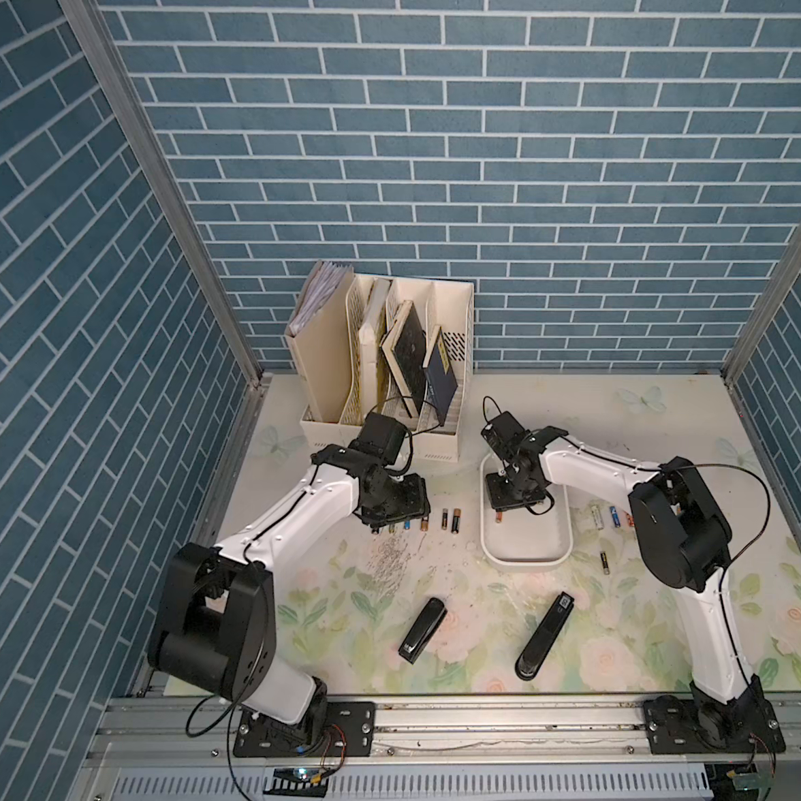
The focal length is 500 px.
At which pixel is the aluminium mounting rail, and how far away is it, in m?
(454, 733), 0.765 m
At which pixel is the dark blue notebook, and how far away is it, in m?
(443, 387), 1.118 m
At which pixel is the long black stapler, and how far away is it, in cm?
(535, 648), 78.8 cm
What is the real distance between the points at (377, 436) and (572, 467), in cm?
27.4
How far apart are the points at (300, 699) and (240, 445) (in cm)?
64.3
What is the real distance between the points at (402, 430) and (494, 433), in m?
0.17
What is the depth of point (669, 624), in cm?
85.8
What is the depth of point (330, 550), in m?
0.94
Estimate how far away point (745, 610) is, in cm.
87.7
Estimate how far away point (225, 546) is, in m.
0.47
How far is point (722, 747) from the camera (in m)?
0.67
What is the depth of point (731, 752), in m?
0.73
